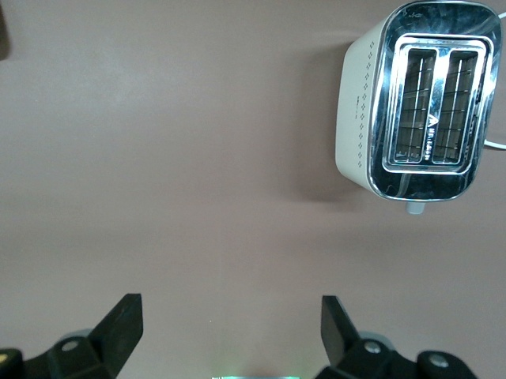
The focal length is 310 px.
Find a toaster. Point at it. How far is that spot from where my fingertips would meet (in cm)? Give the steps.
Where the fingertips would meet: at (234, 302), depth ≈ 16.4 cm
Toaster: at (419, 78), depth ≈ 39.4 cm
Forward = object depth - fingertip depth = 39.4 - 16.4 = 23.0 cm
Right of the fingertips ≈ 22.4 cm
Down from the fingertips ≈ -20.6 cm
Distance = √(forward² + right² + down²) = √(23.0² + 22.4² + (-20.6)²) = 38.1 cm
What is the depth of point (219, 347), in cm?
65.6
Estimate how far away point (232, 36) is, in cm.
52.5
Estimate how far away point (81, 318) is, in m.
0.631
